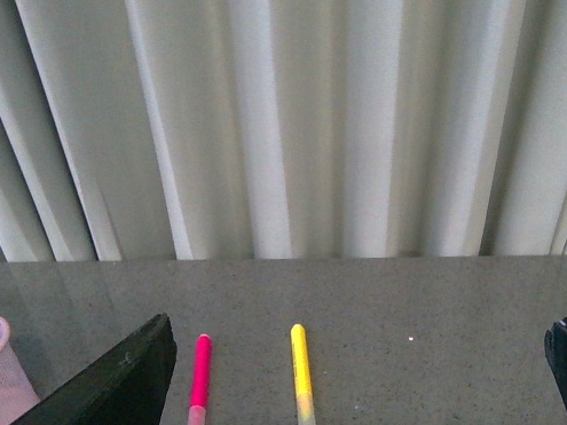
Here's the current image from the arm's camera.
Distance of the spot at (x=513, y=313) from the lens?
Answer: 52.8 cm
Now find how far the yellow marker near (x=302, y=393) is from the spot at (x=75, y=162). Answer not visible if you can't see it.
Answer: 40.5 cm
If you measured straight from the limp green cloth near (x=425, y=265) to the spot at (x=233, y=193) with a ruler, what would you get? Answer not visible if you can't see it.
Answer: not visible
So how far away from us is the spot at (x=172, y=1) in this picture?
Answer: 52.7 cm
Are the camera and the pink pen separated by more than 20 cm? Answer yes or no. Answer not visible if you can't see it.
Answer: yes
